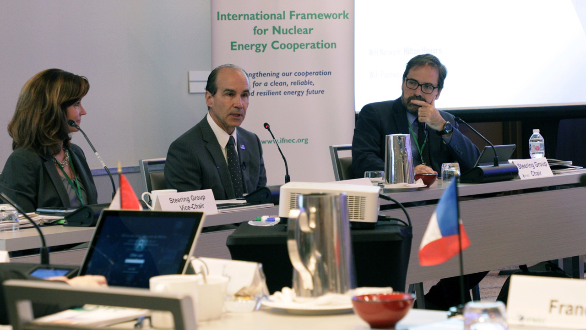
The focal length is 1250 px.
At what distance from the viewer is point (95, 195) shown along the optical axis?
5961 millimetres

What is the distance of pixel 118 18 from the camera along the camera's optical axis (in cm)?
865

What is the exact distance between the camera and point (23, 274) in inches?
88.8

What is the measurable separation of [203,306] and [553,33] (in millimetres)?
8142

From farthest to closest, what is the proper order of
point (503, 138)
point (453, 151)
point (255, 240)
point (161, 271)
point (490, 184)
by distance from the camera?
point (503, 138), point (453, 151), point (490, 184), point (255, 240), point (161, 271)

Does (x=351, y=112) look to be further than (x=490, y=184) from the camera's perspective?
Yes

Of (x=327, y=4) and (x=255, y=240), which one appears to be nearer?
(x=255, y=240)

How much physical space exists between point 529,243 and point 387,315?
4.18 metres

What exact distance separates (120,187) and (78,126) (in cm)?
299

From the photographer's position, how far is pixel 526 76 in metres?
9.72

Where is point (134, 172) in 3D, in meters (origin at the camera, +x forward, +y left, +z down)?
(8.76, 1.11, 0.05)

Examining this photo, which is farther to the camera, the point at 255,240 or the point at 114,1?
the point at 114,1

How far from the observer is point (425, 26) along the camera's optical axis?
938 cm

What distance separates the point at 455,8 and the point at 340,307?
7.57 meters

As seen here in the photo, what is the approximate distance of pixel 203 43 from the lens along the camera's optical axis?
937 centimetres

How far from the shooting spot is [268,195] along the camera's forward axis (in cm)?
514

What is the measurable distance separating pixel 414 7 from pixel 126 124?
235cm

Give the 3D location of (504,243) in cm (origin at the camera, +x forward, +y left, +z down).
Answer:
(586, -99, 37)

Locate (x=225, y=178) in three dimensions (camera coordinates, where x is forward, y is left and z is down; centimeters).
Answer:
(603, 32, 7)

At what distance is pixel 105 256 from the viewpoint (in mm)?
2285

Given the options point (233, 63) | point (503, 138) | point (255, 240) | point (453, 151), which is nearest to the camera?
point (255, 240)

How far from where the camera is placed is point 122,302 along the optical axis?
4.75 feet

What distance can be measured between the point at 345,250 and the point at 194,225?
29 centimetres
